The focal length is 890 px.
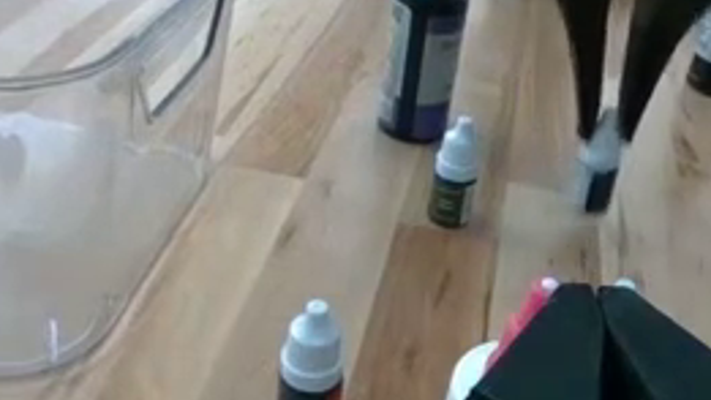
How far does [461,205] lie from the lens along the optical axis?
373 mm

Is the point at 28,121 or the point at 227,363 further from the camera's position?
the point at 227,363

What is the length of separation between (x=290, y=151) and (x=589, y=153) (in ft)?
0.452

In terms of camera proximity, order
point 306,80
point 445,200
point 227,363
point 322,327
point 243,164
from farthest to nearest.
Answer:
point 306,80 → point 243,164 → point 445,200 → point 227,363 → point 322,327

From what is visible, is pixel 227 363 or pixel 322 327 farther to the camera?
pixel 227 363

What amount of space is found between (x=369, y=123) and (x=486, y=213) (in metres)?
0.088

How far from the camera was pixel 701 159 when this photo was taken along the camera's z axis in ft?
1.473

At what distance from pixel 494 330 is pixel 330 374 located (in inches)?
3.32

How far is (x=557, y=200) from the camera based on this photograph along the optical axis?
0.402m

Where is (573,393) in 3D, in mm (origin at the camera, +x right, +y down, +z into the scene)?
(18, 16, 73)

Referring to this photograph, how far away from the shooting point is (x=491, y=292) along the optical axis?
34.1 cm

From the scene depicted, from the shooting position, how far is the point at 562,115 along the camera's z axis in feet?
1.562

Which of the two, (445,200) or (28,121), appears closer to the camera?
(28,121)

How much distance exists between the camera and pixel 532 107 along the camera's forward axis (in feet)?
1.570

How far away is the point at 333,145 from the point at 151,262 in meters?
0.114

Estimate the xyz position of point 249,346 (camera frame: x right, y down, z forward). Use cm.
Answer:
(-3.4, 4.9, 30.8)

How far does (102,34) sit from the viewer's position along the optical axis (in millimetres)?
499

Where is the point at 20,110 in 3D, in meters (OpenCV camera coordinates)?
(-0.087, -0.024, 0.256)

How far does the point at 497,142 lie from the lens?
1.448ft

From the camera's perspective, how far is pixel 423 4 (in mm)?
397

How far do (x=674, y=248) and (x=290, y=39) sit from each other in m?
0.254

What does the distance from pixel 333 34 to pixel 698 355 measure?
47.1cm

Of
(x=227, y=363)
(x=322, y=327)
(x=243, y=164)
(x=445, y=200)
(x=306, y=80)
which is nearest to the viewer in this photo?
(x=322, y=327)
